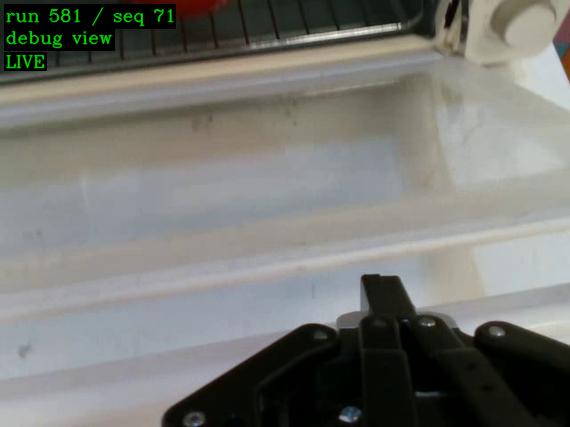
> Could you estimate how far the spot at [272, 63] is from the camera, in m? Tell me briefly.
It's 0.306 metres away.
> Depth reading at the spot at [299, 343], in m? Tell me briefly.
Somewhere near 0.129 metres.
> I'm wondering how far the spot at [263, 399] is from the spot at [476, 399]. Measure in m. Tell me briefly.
About 0.043 metres apart.
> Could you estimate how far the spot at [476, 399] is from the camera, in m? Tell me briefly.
Close to 0.102 metres.
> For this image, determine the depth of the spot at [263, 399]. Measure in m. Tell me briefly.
About 0.114 metres.
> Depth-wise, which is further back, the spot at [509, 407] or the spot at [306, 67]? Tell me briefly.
The spot at [306, 67] is the more distant one.
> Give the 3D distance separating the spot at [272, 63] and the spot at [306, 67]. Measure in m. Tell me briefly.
Approximately 0.019 metres.
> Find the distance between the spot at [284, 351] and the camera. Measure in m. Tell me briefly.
The spot at [284, 351] sits about 0.126 metres away.
